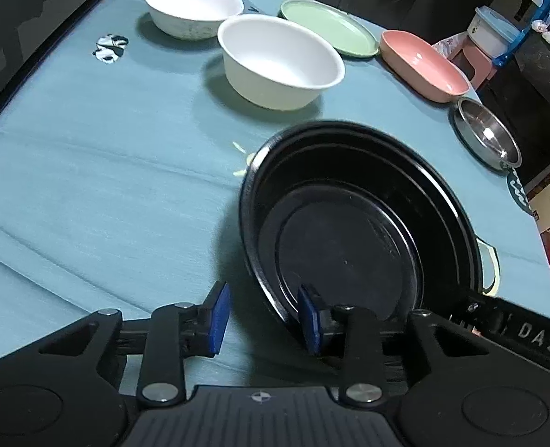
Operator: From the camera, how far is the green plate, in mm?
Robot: 419
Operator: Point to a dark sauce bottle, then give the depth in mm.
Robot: Not in view
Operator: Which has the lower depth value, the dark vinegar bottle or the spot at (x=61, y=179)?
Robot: Not in the image
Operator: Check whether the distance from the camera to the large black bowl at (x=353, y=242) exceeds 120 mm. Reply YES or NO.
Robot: YES
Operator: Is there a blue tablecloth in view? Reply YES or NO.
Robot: YES
